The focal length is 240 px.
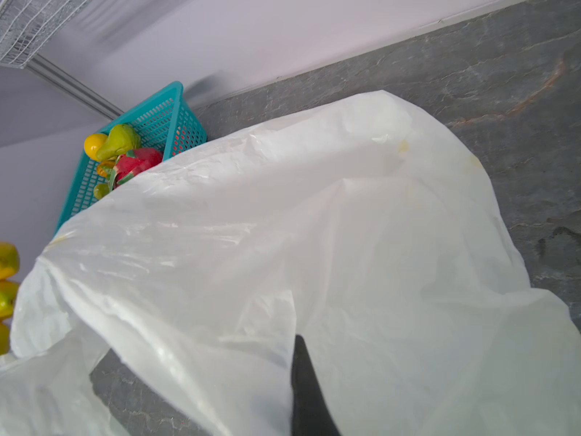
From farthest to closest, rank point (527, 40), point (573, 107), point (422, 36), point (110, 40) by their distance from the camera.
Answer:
point (110, 40) > point (422, 36) > point (527, 40) > point (573, 107)

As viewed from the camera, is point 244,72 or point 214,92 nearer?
point 244,72

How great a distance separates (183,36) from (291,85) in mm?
227

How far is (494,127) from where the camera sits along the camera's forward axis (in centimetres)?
27.7

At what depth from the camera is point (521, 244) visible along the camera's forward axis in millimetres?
237

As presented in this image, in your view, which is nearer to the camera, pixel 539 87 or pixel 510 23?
pixel 539 87

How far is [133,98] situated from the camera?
651 mm

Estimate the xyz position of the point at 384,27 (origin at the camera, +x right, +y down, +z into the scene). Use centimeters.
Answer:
(15.1, -28.6, 38.4)

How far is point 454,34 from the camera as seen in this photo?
1.095 feet

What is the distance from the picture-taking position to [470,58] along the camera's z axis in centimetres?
31.3

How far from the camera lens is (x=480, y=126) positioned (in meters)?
0.284

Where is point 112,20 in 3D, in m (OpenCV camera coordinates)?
(-0.341, -0.353, 0.454)

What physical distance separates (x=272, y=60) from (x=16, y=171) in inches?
24.59

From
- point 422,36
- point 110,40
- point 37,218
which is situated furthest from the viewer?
point 37,218

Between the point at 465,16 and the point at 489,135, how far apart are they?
18.6cm

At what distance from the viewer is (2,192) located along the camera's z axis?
53.2cm

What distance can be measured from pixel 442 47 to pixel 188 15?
0.417 m

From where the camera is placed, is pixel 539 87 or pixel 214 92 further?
pixel 214 92

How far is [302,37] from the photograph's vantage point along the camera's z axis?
1.386 feet

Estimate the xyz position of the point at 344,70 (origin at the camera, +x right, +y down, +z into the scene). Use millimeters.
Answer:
(91, -235, 408)

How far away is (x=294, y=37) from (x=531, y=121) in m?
0.362

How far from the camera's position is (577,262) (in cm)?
21.7
